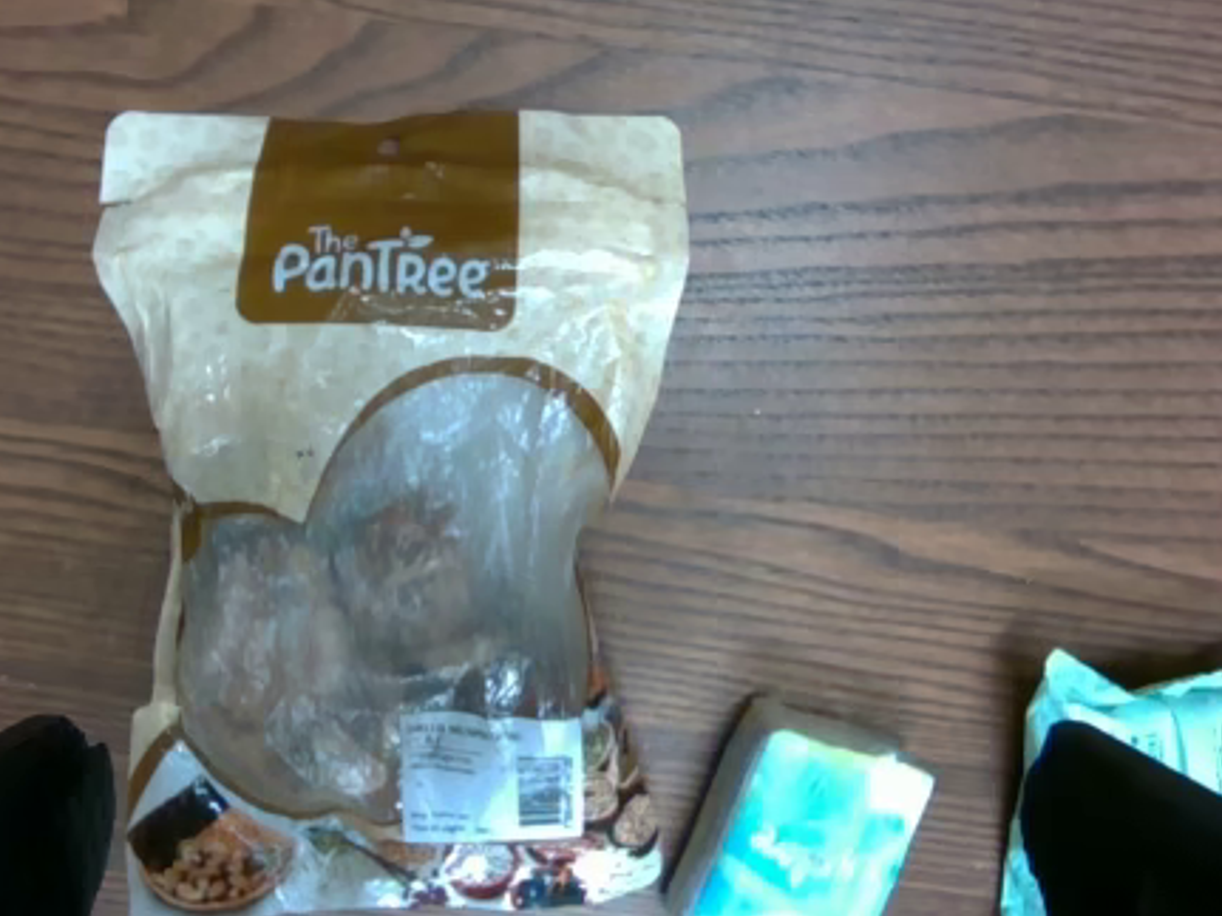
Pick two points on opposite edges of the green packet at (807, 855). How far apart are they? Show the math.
Physical size ≈ 5.7 cm
Edges: (702, 812), (891, 889)
Size in the image = √((891 - 702)² + (889 - 812)²) = 204 px
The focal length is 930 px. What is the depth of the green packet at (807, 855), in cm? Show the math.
Depth = focal length · physical size / size in the image = 930 · 5.7 / 204 = 26.0 cm
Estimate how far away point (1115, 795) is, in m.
0.079
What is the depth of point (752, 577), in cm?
27.2
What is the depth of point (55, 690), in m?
0.273
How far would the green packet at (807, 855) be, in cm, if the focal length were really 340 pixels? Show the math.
Depth = focal length · physical size / size in the image = 340 · 5.7 / 204 = 9.5 cm
